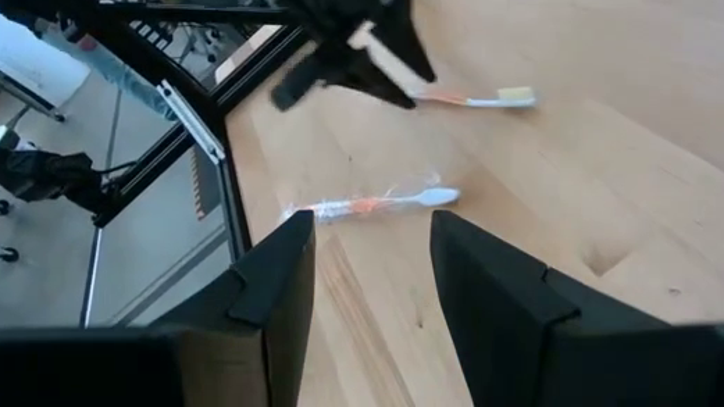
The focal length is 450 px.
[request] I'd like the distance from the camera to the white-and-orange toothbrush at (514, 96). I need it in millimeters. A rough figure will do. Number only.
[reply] 389
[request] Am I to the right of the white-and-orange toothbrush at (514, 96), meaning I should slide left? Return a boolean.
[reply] false
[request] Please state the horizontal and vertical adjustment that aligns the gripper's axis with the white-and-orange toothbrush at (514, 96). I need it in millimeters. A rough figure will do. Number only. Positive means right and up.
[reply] 144, -35
